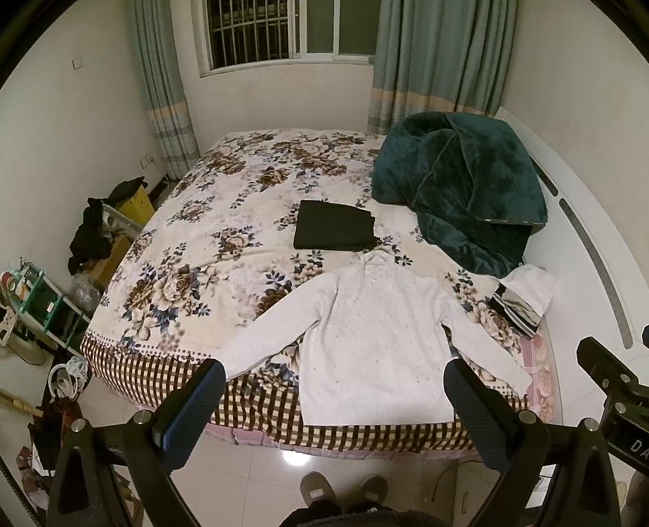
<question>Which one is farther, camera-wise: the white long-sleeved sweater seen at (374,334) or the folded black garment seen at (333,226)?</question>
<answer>the folded black garment</answer>
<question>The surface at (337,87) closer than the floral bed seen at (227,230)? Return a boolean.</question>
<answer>false</answer>
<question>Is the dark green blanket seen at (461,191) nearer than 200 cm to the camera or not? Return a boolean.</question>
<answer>true</answer>
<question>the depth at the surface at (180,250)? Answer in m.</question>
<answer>0.96 m</answer>
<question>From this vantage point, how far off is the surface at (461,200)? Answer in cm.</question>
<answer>97 cm</answer>
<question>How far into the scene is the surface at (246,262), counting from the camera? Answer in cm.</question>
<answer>91 cm</answer>
